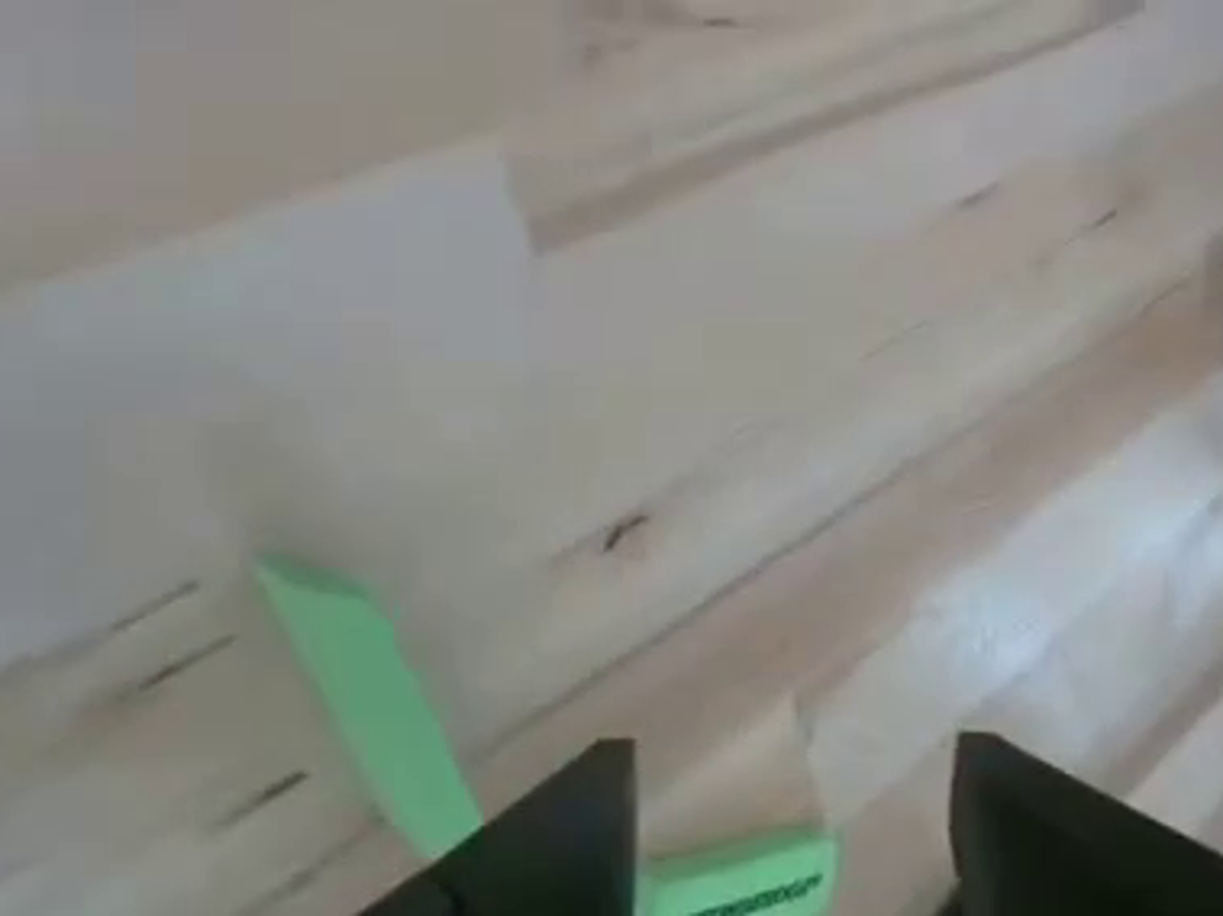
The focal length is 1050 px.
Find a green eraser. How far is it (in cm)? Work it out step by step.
Pixel: (340, 633)
Edges: (333, 716), (414, 675)
Span in the image = √((414 - 333)² + (716 - 675)²) = 91 px
Physical span ≈ 1.5 cm
Distance = focal length × physical span / span in the image = 1050 × 1.5 / 91 = 17.3 cm
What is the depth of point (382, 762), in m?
0.174
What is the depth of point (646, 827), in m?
0.223
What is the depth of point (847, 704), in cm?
25.6
